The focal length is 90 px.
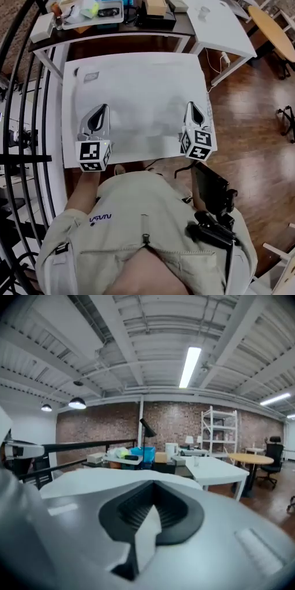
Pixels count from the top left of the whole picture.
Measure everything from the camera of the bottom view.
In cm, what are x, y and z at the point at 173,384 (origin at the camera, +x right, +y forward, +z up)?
(87.7, 254.4, 201.4)

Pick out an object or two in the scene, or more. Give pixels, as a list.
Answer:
- pillowcase (119, 477)

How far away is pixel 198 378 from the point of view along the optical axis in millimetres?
1967

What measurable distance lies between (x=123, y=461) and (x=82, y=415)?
4.398 metres

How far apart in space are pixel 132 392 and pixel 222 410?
3338 mm

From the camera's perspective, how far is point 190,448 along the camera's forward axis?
2257 mm

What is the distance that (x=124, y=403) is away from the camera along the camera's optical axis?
3.149 m

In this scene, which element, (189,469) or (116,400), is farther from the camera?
(116,400)

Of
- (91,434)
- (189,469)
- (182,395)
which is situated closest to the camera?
(189,469)

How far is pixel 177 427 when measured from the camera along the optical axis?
278.6cm

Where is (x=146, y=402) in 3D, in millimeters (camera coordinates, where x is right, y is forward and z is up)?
(-44, 2975, 1431)

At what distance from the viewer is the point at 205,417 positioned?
99.83 inches

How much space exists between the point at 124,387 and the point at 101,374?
0.868 metres

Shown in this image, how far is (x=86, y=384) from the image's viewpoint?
7.625ft

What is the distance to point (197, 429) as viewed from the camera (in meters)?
2.639

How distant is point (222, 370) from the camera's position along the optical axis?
1.364 metres

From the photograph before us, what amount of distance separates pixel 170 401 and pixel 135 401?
1266mm

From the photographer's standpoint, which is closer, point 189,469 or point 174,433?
point 189,469
